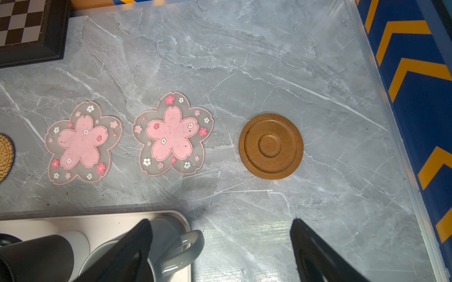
(1) the brown coaster at pixel <270, 143>, width
Solution: Roughly 4.3 inches.
